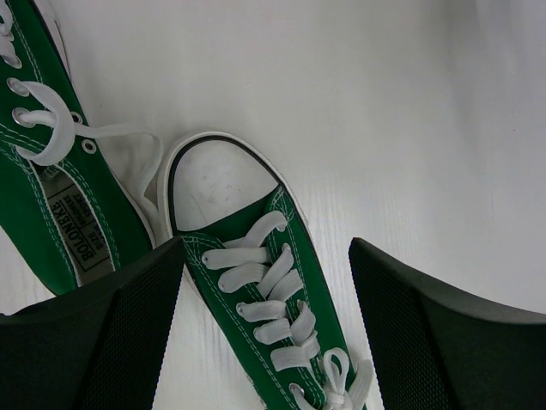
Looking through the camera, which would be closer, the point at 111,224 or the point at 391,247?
the point at 111,224

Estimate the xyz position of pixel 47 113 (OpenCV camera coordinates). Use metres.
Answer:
(-0.099, -0.040, 0.147)

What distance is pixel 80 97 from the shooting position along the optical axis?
0.726 ft

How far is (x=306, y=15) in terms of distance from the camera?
267 millimetres

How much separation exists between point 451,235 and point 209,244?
219 millimetres

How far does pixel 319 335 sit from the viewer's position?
21.2cm

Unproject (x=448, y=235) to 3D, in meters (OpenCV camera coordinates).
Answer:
(0.155, 0.027, 0.295)

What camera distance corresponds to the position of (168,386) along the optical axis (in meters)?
0.229

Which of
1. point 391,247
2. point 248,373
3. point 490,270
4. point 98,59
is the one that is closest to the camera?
point 248,373

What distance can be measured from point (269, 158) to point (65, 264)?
0.148 metres

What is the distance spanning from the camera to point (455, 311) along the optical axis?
0.072 meters

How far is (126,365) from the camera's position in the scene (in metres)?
0.091

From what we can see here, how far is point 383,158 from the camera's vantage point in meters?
0.280

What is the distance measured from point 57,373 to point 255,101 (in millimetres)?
221

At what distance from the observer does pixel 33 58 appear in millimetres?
168

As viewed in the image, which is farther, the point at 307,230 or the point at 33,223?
the point at 307,230

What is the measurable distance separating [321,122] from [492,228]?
0.626 ft

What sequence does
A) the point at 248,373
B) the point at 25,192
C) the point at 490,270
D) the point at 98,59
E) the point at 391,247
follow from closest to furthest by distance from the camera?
the point at 25,192, the point at 248,373, the point at 98,59, the point at 391,247, the point at 490,270

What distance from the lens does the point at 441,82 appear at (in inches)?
11.77

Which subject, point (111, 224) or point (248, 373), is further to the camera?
point (248, 373)

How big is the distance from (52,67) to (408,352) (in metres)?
0.214

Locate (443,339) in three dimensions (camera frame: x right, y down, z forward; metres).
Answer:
(0.037, 0.029, 0.072)

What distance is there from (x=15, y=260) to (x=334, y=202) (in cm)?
22.1
